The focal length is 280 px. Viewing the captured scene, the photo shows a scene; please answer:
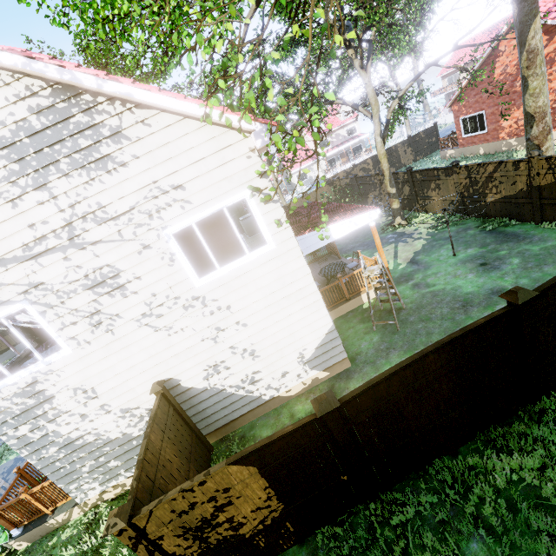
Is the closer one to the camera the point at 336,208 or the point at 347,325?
the point at 347,325

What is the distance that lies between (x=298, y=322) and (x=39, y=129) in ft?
20.9

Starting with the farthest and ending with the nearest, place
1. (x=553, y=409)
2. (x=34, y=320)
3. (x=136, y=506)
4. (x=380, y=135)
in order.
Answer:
(x=380, y=135), (x=34, y=320), (x=553, y=409), (x=136, y=506)

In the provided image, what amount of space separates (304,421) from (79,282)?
5153 mm

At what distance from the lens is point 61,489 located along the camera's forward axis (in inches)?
285

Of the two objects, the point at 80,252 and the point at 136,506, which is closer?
the point at 136,506

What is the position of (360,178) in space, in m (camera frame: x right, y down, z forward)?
(5.90, -7.15, 19.97)

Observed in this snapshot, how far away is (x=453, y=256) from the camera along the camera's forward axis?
1040 cm

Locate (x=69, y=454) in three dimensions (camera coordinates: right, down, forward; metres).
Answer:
(-5.07, 4.30, 6.77)

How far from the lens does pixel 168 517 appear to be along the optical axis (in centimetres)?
403

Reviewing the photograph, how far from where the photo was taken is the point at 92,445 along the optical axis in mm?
6820

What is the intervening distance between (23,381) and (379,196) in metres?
19.3

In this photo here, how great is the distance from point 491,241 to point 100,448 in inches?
546

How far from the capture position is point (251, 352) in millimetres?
7020

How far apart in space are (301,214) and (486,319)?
8.76m

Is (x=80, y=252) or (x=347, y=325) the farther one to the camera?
(x=347, y=325)

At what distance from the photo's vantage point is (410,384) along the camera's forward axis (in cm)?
430

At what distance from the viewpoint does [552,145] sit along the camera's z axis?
464 inches

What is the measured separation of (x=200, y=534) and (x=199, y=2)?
26.0 feet

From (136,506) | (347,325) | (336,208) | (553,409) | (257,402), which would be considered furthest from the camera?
(336,208)

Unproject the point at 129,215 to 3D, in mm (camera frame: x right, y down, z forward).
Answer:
(-2949, -1254, 5535)

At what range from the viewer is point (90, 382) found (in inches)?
250

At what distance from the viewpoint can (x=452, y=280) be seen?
9234mm
